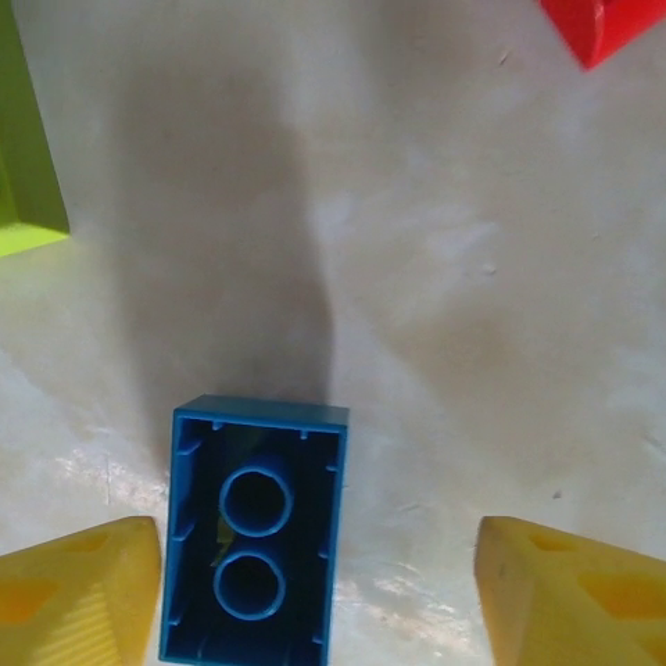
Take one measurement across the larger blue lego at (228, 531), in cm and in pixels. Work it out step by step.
Physical size ≈ 3.0 cm
Edges: (170, 527), (336, 539)
Size in the image = √((336 - 170)² + (539 - 527)²) = 166 px
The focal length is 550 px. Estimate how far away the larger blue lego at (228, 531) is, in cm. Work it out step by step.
Distance = focal length · physical size / size in the image = 550 · 3.0 / 166 = 9.9 cm
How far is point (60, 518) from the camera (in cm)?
12.5
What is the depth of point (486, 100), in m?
0.114
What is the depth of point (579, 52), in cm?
10.4
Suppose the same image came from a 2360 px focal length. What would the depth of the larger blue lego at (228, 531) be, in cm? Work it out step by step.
Distance = focal length · physical size / size in the image = 2360 · 3.0 / 166 = 42.7 cm
